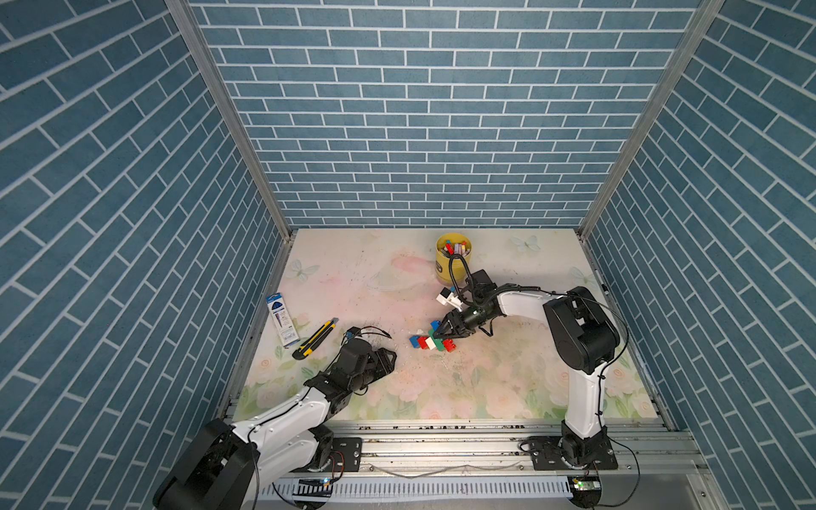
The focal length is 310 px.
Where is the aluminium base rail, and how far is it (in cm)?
(402, 460), 75.2 cm
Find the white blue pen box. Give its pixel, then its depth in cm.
(284, 325), 95.9 cm
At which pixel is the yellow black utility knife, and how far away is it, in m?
(306, 349), 0.908 m
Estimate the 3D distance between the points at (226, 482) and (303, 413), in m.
0.150
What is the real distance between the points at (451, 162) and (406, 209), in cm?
26.1
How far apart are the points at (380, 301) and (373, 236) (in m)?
0.303
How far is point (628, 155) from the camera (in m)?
0.991
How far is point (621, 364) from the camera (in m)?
0.909
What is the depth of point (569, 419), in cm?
66.1
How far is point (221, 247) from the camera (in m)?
0.873
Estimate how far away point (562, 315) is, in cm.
55.2
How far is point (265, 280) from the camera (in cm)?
113.0
